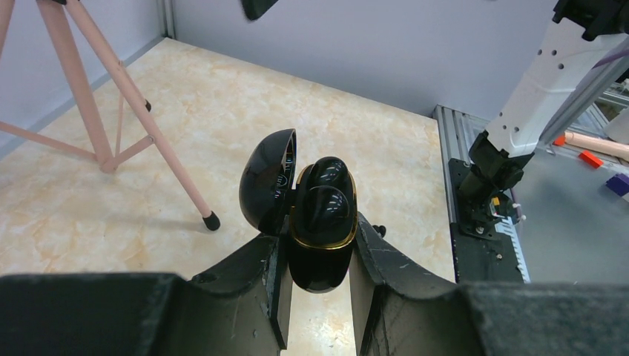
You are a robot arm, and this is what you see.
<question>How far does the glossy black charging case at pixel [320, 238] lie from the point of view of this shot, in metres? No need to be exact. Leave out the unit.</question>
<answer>0.10</answer>
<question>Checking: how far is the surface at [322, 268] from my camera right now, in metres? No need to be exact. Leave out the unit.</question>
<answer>0.10</answer>
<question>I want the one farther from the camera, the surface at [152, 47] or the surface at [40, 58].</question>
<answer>surface at [152, 47]</answer>
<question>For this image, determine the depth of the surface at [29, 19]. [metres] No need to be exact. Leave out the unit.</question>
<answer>0.49</answer>
